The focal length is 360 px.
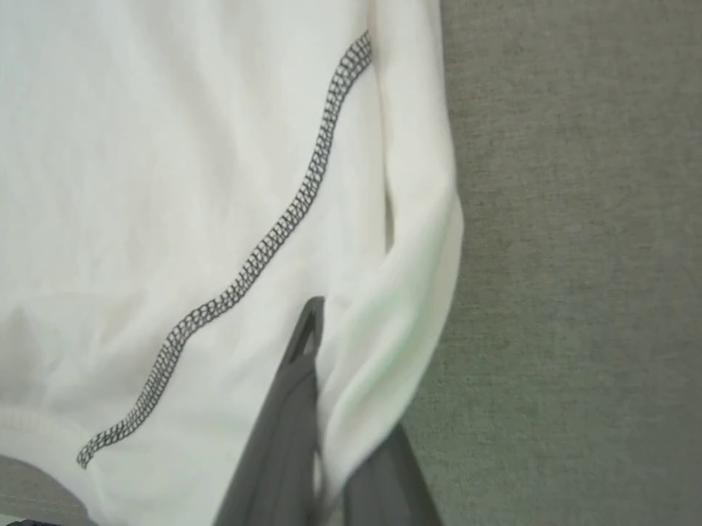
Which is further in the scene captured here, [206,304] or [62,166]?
[62,166]

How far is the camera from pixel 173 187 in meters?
0.139

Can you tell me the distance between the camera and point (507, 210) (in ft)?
0.404

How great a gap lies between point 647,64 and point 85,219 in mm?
221

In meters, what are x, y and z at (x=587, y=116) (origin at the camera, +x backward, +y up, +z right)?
(-0.124, 0.050, 0.080)

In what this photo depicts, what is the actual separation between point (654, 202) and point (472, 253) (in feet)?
0.191

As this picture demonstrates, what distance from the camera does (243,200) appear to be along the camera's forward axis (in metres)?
0.131

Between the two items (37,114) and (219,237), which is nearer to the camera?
(219,237)

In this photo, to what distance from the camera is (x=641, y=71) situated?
0.124 meters

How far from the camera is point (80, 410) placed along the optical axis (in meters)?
0.134

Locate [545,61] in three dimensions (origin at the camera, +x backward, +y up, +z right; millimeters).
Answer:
(-129, 71, 69)

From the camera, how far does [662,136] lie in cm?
11.9

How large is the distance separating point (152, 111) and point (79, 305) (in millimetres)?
85

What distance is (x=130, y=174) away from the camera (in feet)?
0.473

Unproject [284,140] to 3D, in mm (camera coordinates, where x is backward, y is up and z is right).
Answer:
(-129, 44, -24)

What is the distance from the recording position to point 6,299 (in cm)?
14.4

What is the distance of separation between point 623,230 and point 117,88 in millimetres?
204

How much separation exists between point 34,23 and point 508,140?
0.236m

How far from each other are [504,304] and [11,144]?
22.6 cm

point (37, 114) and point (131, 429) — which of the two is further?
point (37, 114)

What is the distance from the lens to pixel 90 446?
0.437ft
